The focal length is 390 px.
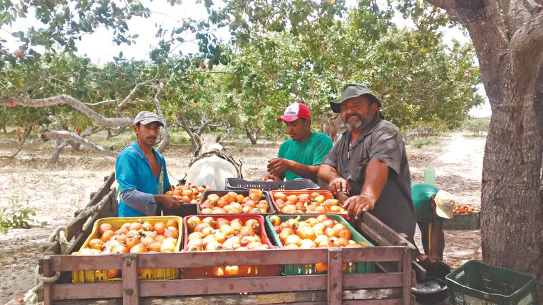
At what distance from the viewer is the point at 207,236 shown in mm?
2311

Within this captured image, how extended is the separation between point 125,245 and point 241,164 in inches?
164

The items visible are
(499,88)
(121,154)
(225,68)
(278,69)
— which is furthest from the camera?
(225,68)

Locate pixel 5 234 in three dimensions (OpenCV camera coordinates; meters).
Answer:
(-5.02, 1.54, 7.44)

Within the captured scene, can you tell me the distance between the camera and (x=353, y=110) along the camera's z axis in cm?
315

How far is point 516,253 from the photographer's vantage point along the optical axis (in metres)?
3.96

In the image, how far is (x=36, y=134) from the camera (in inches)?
1027

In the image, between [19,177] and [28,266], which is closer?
[28,266]

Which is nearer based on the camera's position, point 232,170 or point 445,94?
point 232,170

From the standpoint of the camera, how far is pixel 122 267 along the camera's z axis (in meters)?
1.75

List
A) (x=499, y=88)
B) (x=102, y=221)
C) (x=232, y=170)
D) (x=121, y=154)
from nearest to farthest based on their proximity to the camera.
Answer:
1. (x=102, y=221)
2. (x=121, y=154)
3. (x=499, y=88)
4. (x=232, y=170)

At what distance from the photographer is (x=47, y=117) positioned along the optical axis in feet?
54.2

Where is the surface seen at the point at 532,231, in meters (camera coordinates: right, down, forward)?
(2.60, 0.78, 3.92)

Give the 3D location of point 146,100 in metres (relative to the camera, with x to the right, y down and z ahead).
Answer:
(-2.41, -0.99, 7.59)

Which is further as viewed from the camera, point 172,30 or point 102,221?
point 172,30

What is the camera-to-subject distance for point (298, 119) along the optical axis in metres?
4.38

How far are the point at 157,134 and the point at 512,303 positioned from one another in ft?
10.4

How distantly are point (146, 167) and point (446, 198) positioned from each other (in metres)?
3.11

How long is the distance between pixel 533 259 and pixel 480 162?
80.0ft

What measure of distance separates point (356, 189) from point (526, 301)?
1.69 m

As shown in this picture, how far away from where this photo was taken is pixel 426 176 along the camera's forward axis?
657 centimetres

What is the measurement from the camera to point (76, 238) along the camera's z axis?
2297 mm

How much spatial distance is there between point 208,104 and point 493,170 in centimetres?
2016
